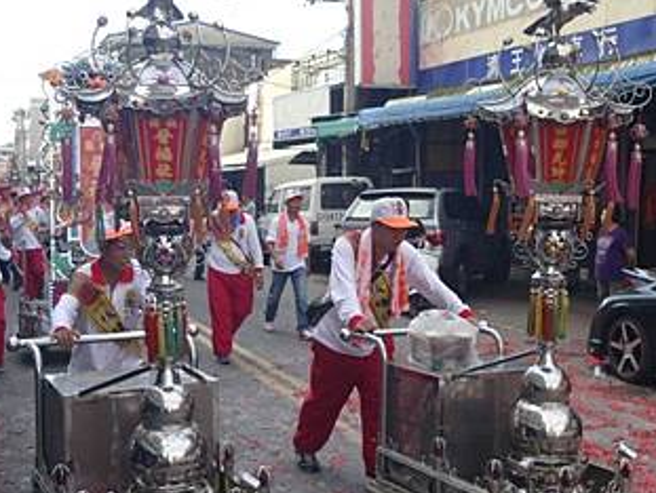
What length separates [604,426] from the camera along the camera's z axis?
22.7 ft

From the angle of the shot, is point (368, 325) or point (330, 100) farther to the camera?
point (330, 100)

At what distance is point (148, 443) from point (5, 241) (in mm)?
10559

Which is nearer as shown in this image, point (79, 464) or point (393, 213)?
point (79, 464)

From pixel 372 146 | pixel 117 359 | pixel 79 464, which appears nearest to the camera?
pixel 79 464

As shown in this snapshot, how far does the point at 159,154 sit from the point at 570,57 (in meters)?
2.15

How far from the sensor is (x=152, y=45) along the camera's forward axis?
169 inches

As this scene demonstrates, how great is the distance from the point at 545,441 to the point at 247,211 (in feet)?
16.5

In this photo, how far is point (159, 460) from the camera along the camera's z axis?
11.8ft

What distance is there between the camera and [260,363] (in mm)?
9223

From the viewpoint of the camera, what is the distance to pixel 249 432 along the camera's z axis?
21.8 ft

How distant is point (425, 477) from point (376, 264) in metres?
1.33

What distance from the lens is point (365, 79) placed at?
727 inches

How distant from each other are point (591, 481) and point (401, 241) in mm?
1627

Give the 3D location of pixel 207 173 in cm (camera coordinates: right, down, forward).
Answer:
(-56, -34, 425)

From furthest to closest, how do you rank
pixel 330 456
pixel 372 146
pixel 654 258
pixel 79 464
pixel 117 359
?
pixel 372 146
pixel 654 258
pixel 330 456
pixel 117 359
pixel 79 464

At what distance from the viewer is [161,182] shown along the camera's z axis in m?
4.10

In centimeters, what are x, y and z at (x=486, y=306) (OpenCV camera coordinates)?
(239, 91, 1362)

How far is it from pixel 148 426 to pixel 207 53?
1.93 meters

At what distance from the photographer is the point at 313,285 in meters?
16.2

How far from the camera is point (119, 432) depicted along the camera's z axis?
4.06m

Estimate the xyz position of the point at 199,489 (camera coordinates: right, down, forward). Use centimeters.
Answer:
(-53, 100, 371)

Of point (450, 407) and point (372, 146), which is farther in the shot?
point (372, 146)
